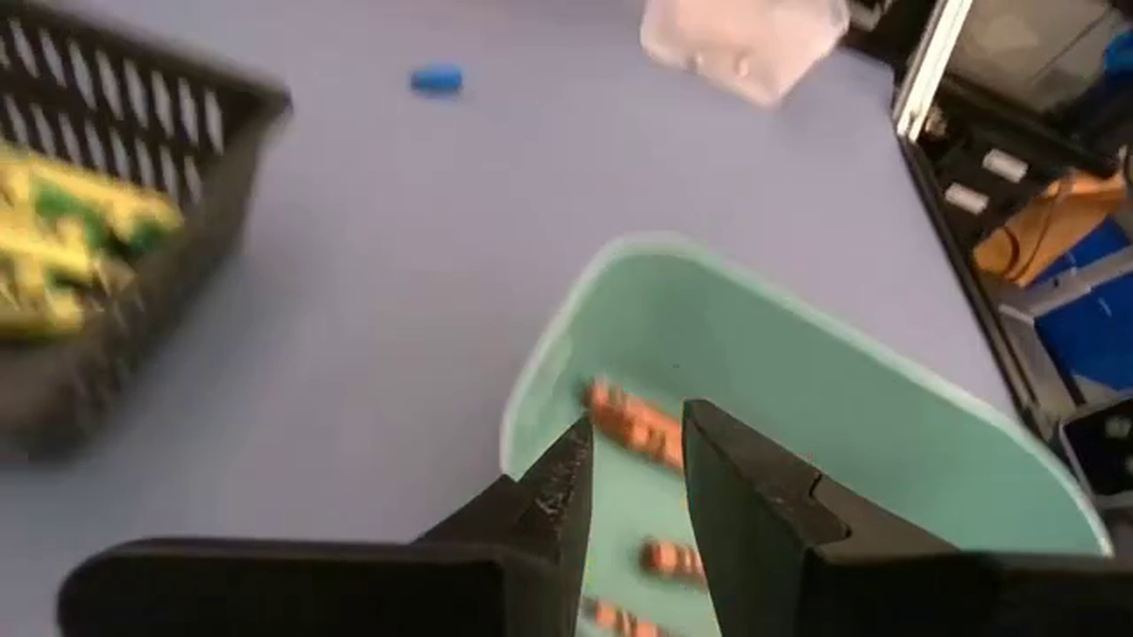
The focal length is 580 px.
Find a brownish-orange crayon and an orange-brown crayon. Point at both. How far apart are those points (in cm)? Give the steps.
Brownish-orange crayon: pixel (634, 423), depth ~ 18.8 cm
Orange-brown crayon: pixel (670, 558), depth ~ 16.9 cm
Gap across the image ~ 3.7 cm
Depth gap = 18.8 - 16.9 = 1.9 cm
Distance = sqrt(gap across the image**2 + depth gap**2) = sqrt(3.7**2 + 1.9**2) = 4.2 cm
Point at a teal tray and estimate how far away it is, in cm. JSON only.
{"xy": [675, 328], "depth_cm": 18.2}
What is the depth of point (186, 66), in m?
0.154
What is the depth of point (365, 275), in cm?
20.0
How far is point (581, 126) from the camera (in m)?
0.304
